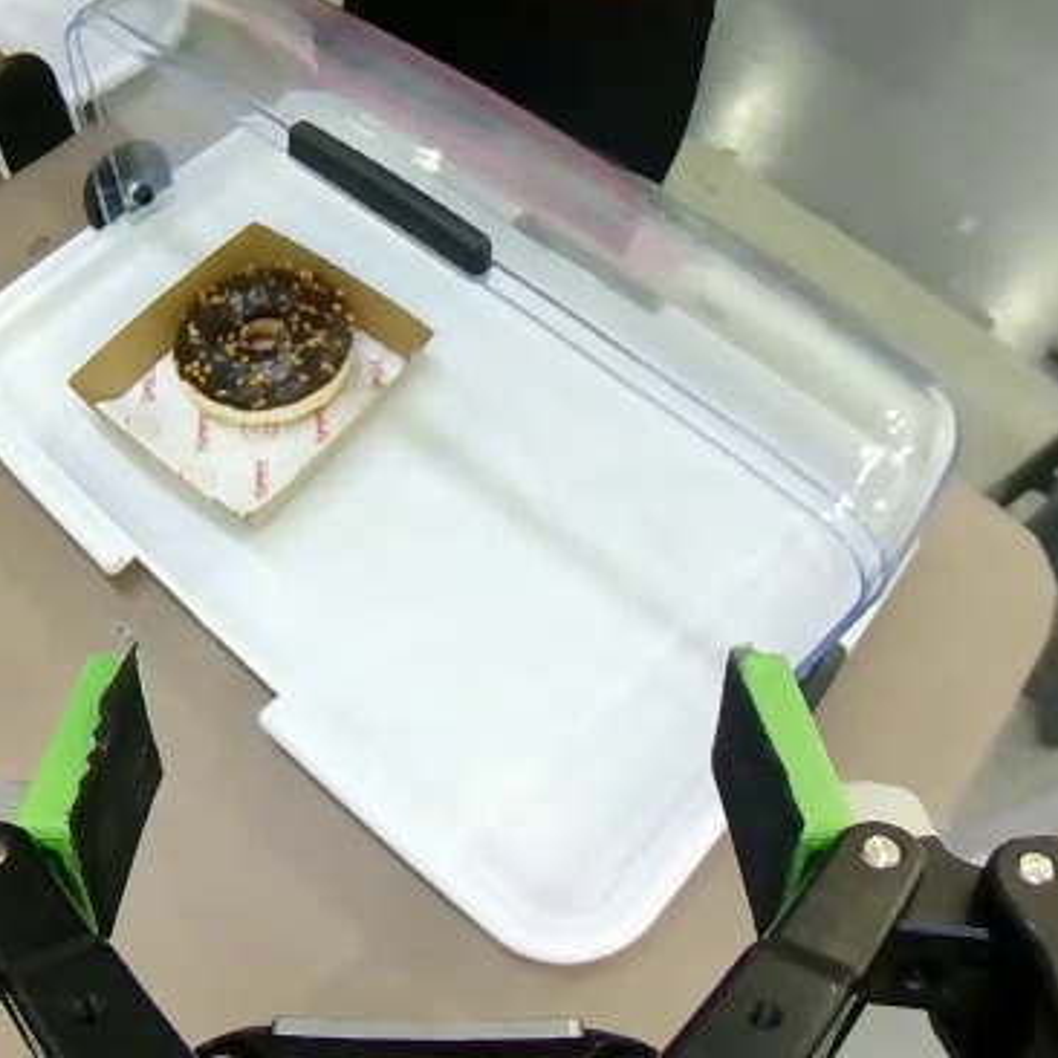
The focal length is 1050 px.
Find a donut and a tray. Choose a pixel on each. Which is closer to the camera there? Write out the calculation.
Donut: at (267, 333), depth ≈ 53.7 cm
Tray: at (489, 666), depth ≈ 46.0 cm
Depths: 46.0 < 53.7
Closer to the camera: tray
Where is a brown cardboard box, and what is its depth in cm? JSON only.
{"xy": [125, 362], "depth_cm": 53.5}
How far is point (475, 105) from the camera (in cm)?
41.2
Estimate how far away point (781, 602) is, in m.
0.477
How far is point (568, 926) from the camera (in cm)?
38.0
